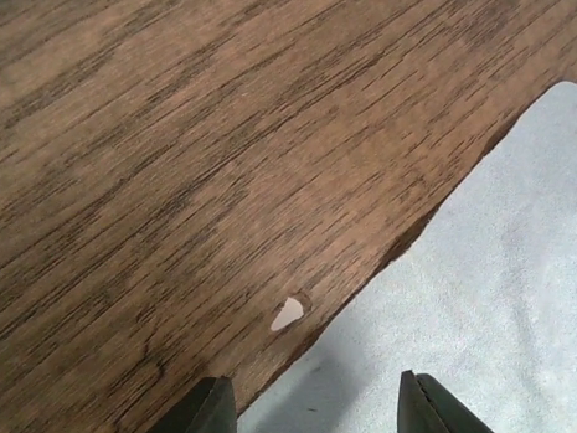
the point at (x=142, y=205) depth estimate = 3.8 inches.
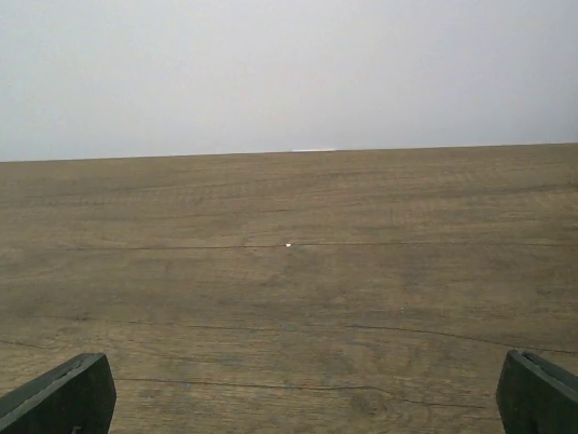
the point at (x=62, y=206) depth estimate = 15.9 inches.
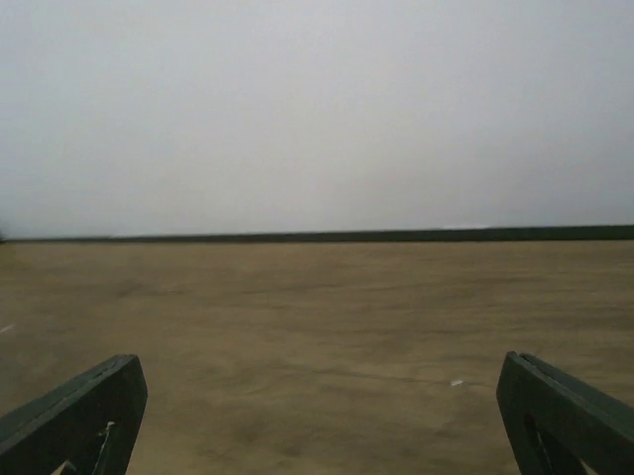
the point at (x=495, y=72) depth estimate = 13.2 inches.
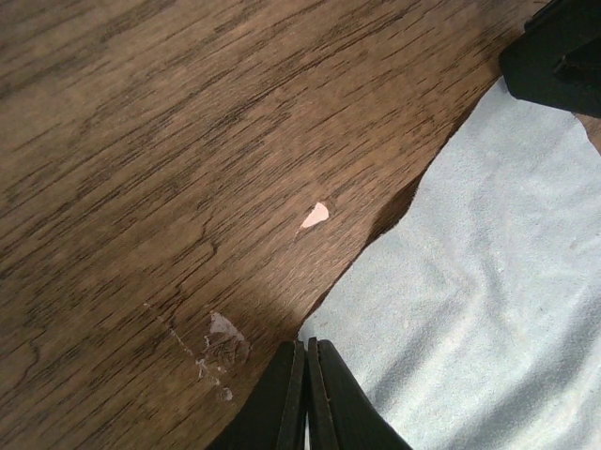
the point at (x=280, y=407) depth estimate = 2.4 inches.
